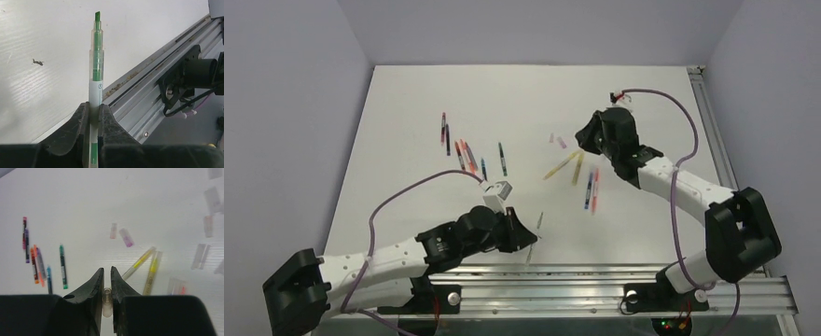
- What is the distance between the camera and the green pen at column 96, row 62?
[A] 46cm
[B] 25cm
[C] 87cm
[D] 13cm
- [D] 13cm
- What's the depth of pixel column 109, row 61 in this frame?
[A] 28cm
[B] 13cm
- [A] 28cm
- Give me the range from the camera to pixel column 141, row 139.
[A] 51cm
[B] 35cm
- [B] 35cm
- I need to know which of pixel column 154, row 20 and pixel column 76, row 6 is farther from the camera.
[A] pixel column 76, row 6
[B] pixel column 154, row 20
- [B] pixel column 154, row 20
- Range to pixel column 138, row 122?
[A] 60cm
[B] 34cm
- [B] 34cm
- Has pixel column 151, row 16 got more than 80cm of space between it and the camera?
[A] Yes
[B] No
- [B] No
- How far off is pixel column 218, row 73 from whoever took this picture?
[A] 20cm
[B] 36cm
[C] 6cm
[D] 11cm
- [B] 36cm
